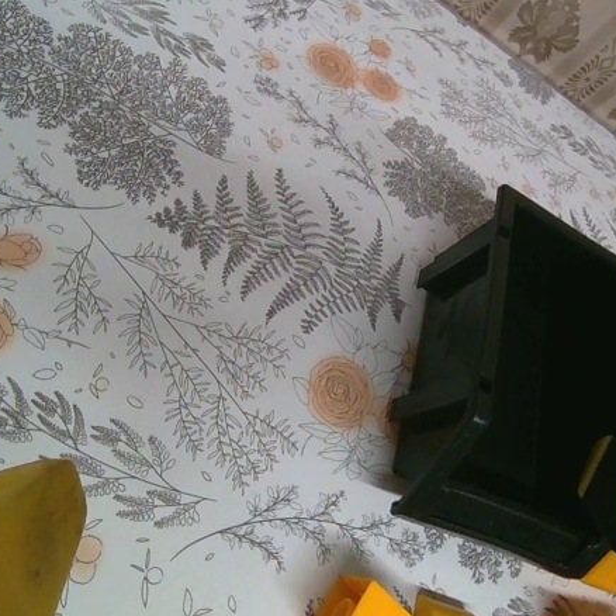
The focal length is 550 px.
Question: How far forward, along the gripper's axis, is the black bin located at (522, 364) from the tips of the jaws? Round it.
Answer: Approx. 9 in

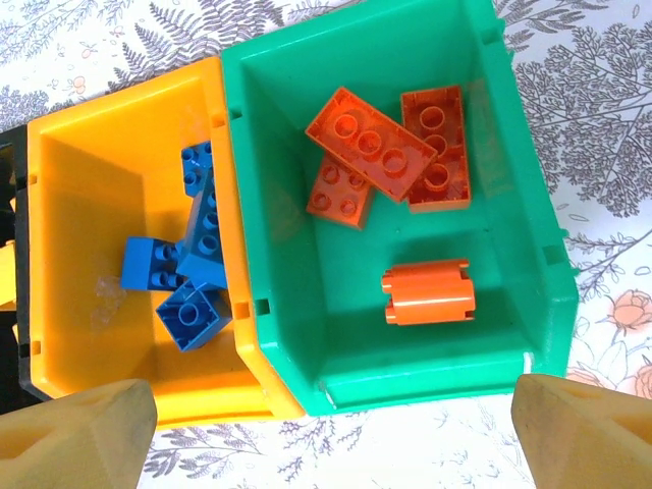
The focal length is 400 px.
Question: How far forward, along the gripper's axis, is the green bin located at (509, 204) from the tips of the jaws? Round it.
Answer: Approx. 3 in

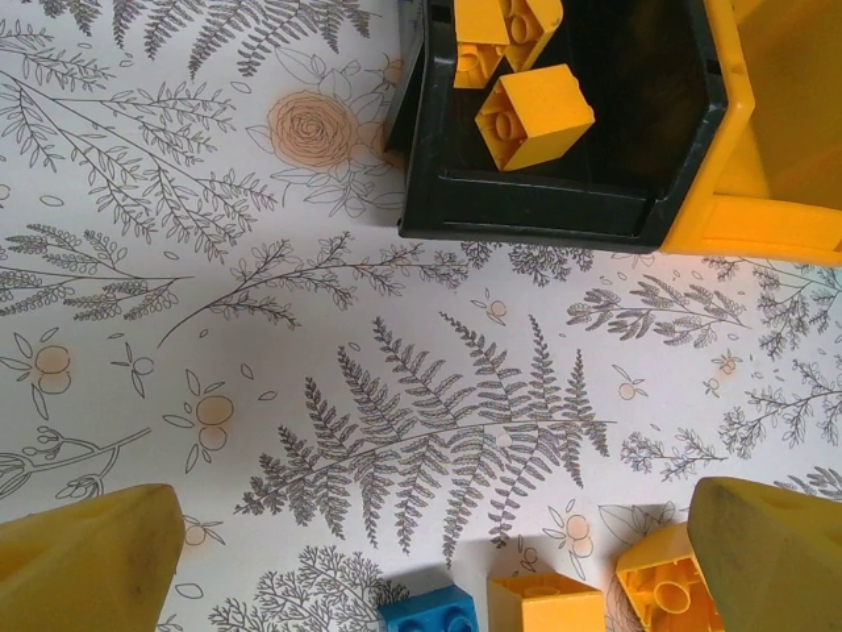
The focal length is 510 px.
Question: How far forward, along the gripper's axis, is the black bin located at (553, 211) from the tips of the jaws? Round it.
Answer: Approx. 5 in

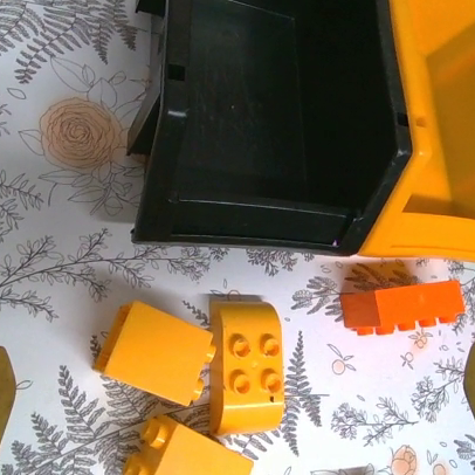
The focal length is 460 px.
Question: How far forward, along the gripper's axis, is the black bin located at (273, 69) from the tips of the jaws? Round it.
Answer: Approx. 9 in

